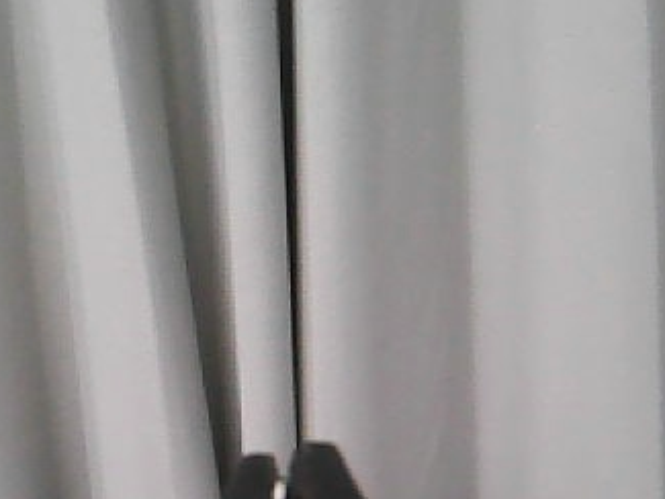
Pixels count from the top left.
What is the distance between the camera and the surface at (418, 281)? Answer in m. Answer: 0.683 m
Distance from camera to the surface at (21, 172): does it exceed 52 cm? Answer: yes
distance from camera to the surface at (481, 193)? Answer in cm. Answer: 68.4 cm
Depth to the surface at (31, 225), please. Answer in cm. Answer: 67.9 cm
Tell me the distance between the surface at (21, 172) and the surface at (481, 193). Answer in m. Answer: 0.311 m
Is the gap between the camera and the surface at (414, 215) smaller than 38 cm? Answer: no
